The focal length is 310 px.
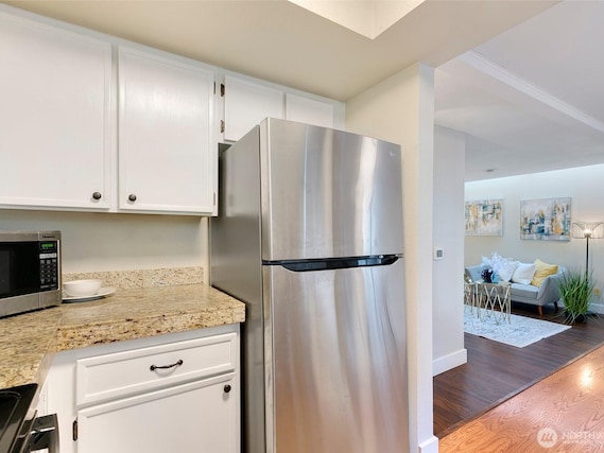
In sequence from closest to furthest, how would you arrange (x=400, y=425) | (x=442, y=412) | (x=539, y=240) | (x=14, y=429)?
(x=14, y=429) → (x=400, y=425) → (x=442, y=412) → (x=539, y=240)

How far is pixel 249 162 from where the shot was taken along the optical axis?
4.27 feet

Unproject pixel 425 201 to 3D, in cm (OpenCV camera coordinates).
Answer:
(64, -13, 160)

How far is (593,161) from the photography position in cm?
488

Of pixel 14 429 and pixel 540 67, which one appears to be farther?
pixel 540 67

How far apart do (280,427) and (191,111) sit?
1464mm

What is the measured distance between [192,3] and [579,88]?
281 cm

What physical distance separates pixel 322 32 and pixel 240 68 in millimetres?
513

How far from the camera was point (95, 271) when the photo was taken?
1538 mm

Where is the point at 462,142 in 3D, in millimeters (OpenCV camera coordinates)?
(1622, -850, 3133)

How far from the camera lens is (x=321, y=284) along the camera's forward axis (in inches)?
49.0

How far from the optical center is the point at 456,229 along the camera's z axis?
298 centimetres

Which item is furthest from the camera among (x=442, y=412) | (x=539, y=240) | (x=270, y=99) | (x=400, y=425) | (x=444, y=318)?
(x=539, y=240)

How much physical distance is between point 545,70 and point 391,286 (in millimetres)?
1914

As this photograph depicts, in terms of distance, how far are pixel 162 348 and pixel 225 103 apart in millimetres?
1223

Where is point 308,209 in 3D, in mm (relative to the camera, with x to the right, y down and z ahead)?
(25, -69, 1240)

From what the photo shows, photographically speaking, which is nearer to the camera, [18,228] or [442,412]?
[18,228]

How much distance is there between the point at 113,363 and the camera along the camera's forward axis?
1048 millimetres

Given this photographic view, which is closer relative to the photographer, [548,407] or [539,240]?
[548,407]

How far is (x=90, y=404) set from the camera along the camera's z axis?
1017 mm

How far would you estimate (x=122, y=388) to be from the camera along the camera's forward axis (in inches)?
41.8

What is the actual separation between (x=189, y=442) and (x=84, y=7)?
5.86 ft

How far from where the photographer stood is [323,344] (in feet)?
4.06
